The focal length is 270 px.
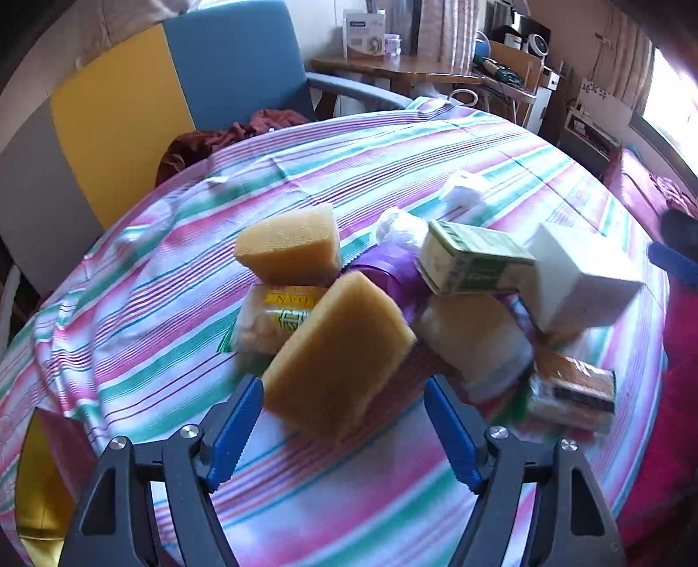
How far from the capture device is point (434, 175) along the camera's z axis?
0.929ft

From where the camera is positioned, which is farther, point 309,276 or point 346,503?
point 309,276

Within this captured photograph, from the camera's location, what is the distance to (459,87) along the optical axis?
2.267 feet

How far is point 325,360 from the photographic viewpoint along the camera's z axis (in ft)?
0.390

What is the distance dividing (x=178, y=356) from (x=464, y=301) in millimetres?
204

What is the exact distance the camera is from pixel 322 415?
125 millimetres

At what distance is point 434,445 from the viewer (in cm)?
14.3

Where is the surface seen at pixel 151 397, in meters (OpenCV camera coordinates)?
(-0.144, 0.070, 0.155)

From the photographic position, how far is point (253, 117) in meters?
0.419

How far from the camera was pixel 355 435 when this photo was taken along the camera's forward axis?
149 millimetres

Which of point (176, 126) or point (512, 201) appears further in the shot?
point (176, 126)

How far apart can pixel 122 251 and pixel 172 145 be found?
0.313 m

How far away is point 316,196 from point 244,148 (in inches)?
5.13

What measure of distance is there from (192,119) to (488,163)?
0.721 m

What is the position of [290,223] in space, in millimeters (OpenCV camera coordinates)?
(-34, -53, 167)

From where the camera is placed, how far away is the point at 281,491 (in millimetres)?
130

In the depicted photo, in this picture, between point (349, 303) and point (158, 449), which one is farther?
point (349, 303)

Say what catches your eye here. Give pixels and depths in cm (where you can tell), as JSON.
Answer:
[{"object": "wrapped snack bar", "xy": [572, 393]}, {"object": "tilted yellow sponge", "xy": [336, 353], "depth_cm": 11.8}, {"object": "purple roll", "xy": [393, 275], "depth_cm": 15.2}, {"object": "white box", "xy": [580, 284]}, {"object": "striped cloth", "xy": [131, 305], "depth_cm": 18.9}, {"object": "green box", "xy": [476, 262], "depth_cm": 12.7}]
